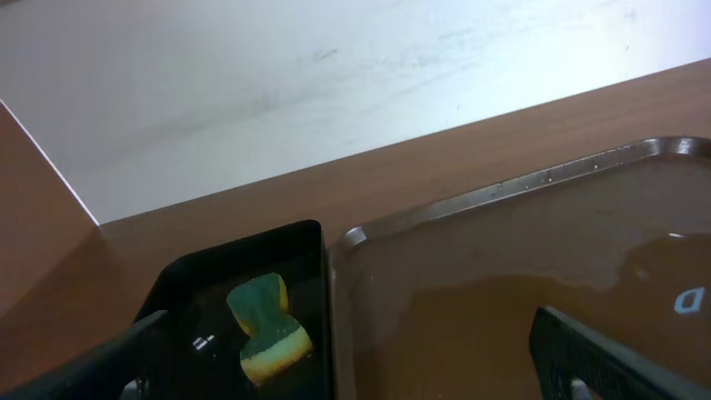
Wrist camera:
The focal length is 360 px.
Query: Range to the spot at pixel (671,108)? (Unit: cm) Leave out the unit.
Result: 46.4
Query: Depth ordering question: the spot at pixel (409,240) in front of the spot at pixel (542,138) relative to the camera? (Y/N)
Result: Y
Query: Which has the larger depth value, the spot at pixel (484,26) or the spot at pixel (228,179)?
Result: spot at pixel (228,179)
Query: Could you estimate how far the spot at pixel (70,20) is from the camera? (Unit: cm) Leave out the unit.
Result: 51.6
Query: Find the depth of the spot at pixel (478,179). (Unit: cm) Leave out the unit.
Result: 45.0
